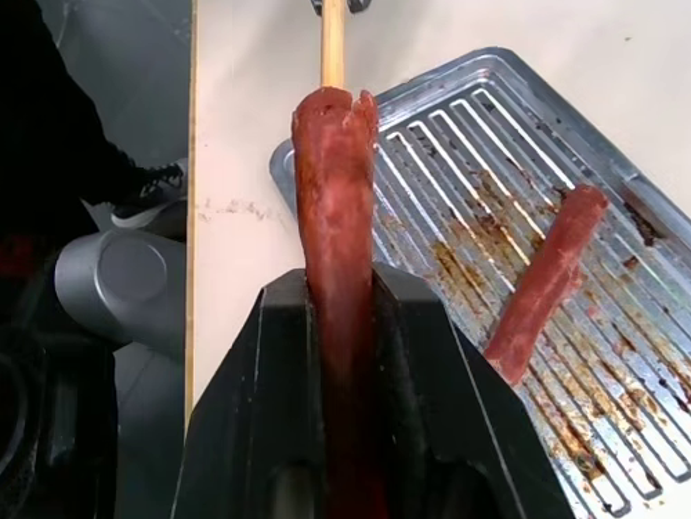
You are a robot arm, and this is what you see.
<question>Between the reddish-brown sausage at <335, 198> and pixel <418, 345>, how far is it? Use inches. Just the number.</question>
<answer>1.1</answer>
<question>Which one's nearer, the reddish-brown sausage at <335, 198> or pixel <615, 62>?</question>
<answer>reddish-brown sausage at <335, 198></answer>
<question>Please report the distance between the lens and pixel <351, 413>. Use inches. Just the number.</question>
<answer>3.2</answer>
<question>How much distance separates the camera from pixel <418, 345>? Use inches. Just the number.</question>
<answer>2.7</answer>
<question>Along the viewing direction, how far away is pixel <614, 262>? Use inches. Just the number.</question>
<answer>8.8</answer>
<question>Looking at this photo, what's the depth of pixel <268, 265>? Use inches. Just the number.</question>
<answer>10.2</answer>
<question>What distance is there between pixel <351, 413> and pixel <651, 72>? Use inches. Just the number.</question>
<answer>10.0</answer>
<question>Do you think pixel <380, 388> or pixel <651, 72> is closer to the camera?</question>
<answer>pixel <380, 388></answer>
